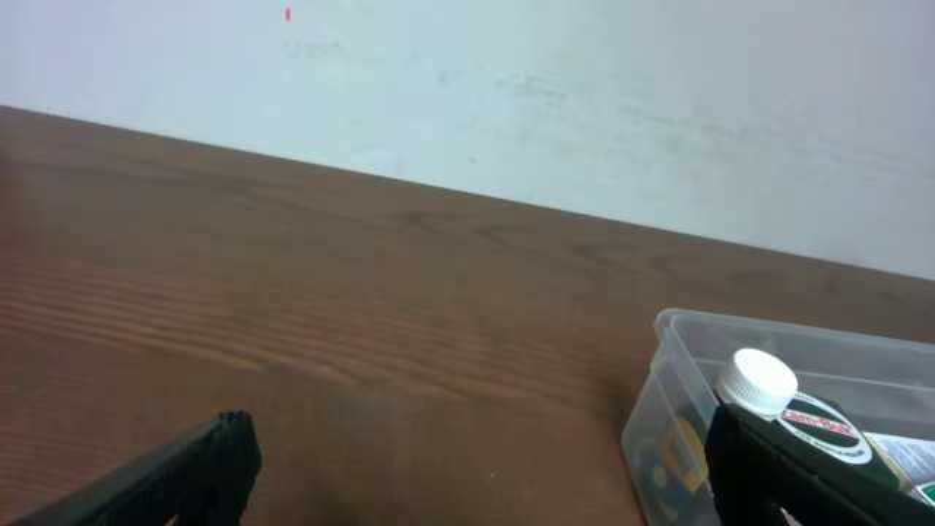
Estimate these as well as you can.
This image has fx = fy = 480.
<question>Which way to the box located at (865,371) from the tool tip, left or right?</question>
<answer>Right</answer>
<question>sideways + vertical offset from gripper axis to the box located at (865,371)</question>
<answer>Right 26.2 centimetres, down 12.9 centimetres</answer>
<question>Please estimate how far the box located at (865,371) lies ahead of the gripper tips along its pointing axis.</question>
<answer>17.8 centimetres</answer>
